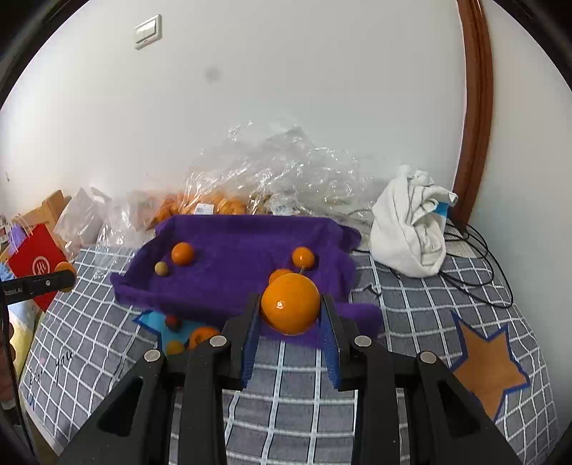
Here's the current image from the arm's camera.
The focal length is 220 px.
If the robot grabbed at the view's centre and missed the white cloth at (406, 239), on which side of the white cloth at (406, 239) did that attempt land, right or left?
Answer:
Left
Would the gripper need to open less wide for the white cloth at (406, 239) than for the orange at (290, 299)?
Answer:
No
